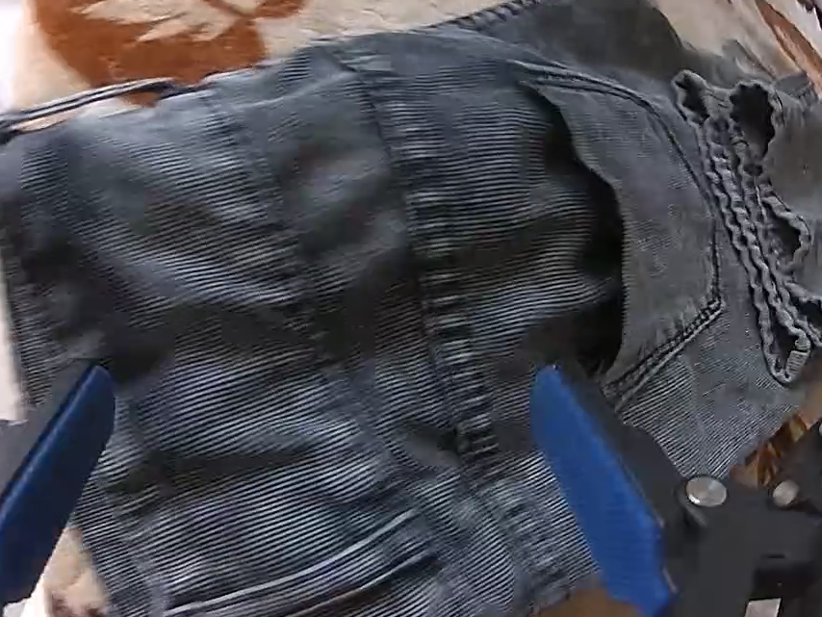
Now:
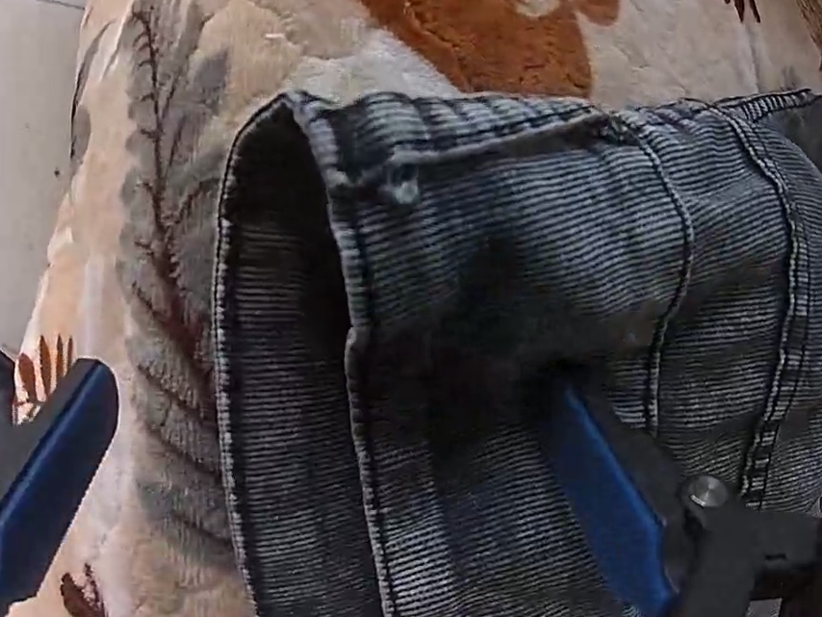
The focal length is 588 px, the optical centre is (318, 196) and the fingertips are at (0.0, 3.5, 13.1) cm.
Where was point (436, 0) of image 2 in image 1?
[130, 60]
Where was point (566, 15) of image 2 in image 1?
[244, 25]
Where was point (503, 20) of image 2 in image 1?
[184, 52]
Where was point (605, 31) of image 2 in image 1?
[289, 20]
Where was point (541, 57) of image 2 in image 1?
[219, 64]
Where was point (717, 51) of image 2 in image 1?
out of view
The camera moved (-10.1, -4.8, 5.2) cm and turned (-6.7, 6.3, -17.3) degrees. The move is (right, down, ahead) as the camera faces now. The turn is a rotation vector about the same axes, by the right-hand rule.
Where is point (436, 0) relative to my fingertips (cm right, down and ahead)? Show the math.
In image 1: (130, 60)
Lens distortion: small
Corrected for the turn = (130, 60) rotated by (6.7, -6.3, 17.3) degrees = (112, -86)
Parallax in x = 112 − 436 = -324 px
Pixels from centre = 112 − 318 = -206 px
Depth = (focal length × move right − pixels from centre × move ahead) / parallax = (588 × (-10.1) − (-206) × 5.2) / (-324) = (-5938.8 − (-1071.2)) / (-324) = -4867.6 / (-324) = 15.0 cm
Right of the camera ≈ 3.2 cm
Down from the camera ≈ -5.3 cm
Offset = (right, down, depth) − fingertips = (3.2, -5.3, 15.0) − (0.0, 3.5, 13.1) = (3.2, -8.8, 1.9) cm
Between the fingers? no
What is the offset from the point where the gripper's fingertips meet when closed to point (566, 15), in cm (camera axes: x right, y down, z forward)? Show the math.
In image 1: (244, 25)
Lens distortion: too large to triangulate
Depth ≈ 15.6 cm
Right of the camera ≈ 7.3 cm
Down from the camera ≈ -5.3 cm
Offset = (right, down, depth) − fingertips = (7.3, -5.3, 15.6) − (0.0, 3.5, 13.1) = (7.3, -8.8, 2.5) cm
Between the fingers? no
